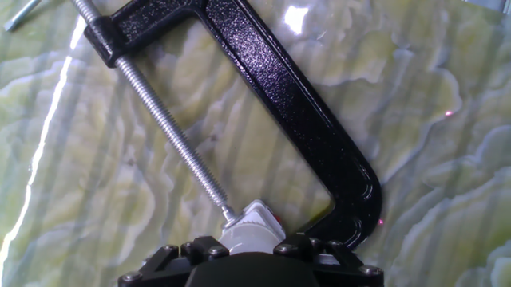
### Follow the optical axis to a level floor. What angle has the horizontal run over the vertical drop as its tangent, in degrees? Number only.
2

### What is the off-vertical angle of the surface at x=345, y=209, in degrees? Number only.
89

